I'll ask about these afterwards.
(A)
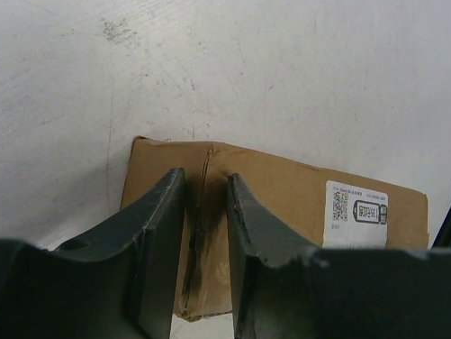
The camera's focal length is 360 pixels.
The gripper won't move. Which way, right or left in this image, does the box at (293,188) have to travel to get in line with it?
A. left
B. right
A
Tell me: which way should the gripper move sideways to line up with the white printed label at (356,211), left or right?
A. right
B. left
A
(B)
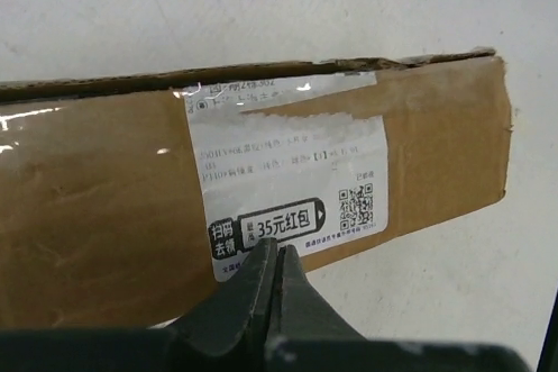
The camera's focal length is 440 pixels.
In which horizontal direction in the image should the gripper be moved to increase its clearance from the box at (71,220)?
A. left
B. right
B
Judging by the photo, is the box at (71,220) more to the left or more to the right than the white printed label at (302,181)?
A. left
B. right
A
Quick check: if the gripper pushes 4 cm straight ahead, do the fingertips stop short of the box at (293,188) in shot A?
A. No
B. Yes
A
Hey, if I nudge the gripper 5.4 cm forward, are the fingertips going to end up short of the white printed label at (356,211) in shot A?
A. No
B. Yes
A
